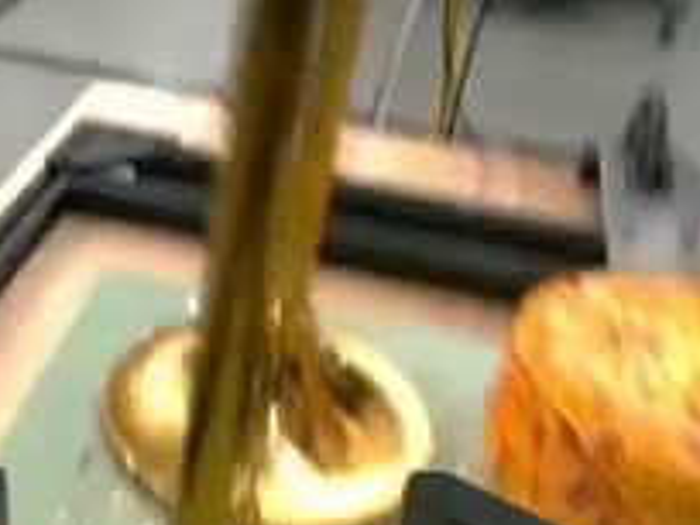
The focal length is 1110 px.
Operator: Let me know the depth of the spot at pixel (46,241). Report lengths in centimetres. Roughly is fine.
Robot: Its depth is about 56 centimetres.
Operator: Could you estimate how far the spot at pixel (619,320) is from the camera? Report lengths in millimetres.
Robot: It's about 207 millimetres away.
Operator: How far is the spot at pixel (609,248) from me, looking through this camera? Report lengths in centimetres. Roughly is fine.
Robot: Somewhere near 59 centimetres.
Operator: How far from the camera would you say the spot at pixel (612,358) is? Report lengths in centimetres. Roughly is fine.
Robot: Around 20 centimetres.
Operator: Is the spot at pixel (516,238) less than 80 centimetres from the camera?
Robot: Yes.
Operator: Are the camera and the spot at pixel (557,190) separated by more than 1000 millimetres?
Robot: No.
